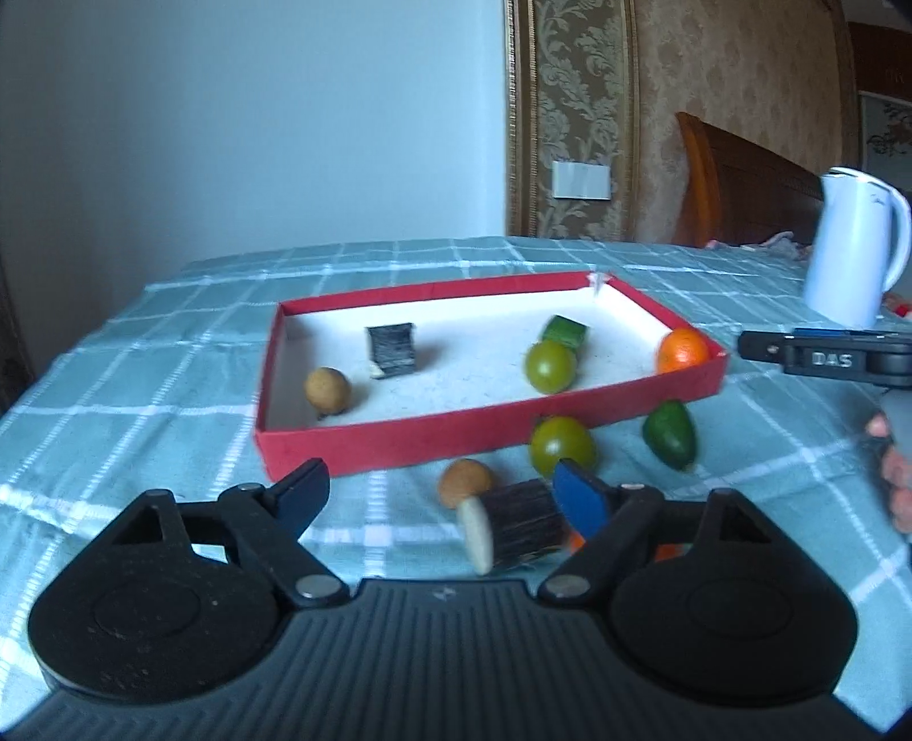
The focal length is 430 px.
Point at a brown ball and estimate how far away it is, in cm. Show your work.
Pixel: (465, 482)
Edge pixels: (439, 494), (487, 466)
Size in the image = √((487 − 439)² + (494 − 466)²) = 56 px
True size ≈ 2.5 cm
Distance from the camera = focal length × true size / size in the image = 430 × 2.5 / 56 = 19.2 cm
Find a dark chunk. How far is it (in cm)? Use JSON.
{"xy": [516, 526], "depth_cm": 14.4}
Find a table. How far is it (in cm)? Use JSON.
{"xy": [142, 354], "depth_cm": 32.5}
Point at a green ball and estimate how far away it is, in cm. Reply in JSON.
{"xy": [550, 366], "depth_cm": 25.5}
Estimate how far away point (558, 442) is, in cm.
19.0
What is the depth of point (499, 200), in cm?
87.7
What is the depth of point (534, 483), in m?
0.159
